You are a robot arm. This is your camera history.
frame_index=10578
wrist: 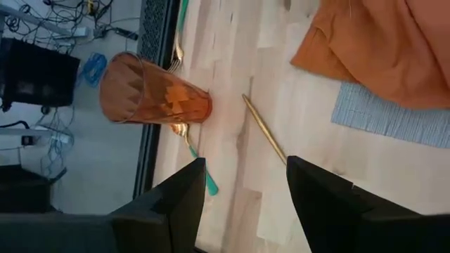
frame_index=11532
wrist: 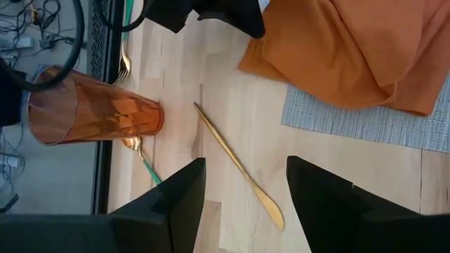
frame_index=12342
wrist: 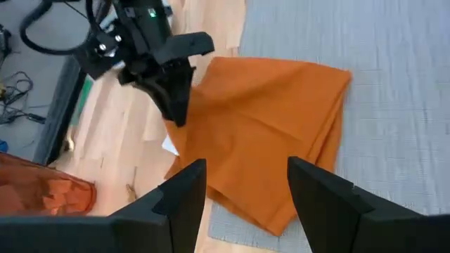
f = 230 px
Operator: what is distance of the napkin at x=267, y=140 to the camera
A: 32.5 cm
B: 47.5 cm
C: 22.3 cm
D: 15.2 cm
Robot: A
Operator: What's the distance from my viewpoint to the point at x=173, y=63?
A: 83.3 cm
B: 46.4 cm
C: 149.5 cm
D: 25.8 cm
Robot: D
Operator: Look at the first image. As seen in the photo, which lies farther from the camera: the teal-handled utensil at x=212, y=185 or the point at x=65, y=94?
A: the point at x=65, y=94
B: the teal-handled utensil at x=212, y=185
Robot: A
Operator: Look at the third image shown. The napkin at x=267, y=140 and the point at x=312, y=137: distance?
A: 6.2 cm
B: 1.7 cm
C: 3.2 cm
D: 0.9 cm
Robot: A
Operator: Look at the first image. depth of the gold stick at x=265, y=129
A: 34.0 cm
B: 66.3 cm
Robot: A
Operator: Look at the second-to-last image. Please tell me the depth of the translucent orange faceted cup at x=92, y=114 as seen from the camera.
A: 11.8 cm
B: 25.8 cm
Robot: B
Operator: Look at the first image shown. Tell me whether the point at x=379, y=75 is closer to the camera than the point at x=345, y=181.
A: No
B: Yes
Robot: A
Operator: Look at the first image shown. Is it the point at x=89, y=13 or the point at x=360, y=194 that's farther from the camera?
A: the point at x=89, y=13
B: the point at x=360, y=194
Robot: A
